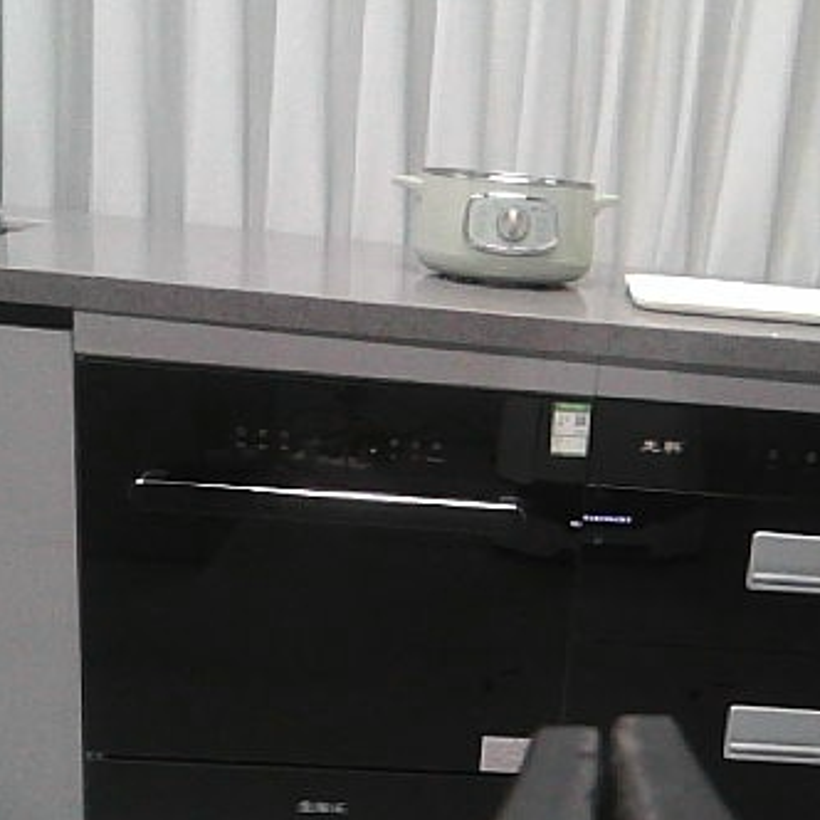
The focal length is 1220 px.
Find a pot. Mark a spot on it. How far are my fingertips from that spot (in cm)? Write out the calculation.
Where the fingertips would meet: pixel (596, 800), depth ≈ 12.0 cm
Pot: pixel (512, 228), depth ≈ 154.2 cm
Ahead = object depth - fingertip depth = 154.2 - 12.0 = 142.2 cm
Right of the fingertips ≈ -10.3 cm
Down from the fingertips ≈ -36.7 cm
Distance = √(ahead² + right² + down²) = √(142.2² + (-10.3)² + (-36.7)²) = 147.2 cm
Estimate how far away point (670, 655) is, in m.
1.542
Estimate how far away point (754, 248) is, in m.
2.005
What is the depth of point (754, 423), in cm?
145.5
